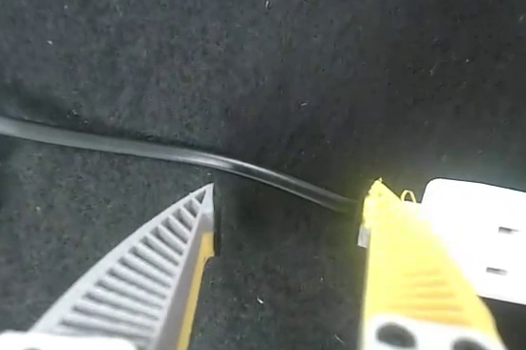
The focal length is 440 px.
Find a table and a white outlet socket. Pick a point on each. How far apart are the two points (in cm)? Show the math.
Table: at (305, 25), depth ≈ 13.0 cm
White outlet socket: at (509, 244), depth ≈ 12.1 cm
Gap across the image ≈ 8.2 cm
Depth gap = 13.0 - 12.1 = 0.9 cm
Straight-line distance = sqrt(gap across the image^2 + depth gap^2) = sqrt(8.2^2 + 0.9^2) = 8.2 cm
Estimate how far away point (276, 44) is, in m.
0.130
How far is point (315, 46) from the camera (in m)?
0.131
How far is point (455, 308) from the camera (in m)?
0.080
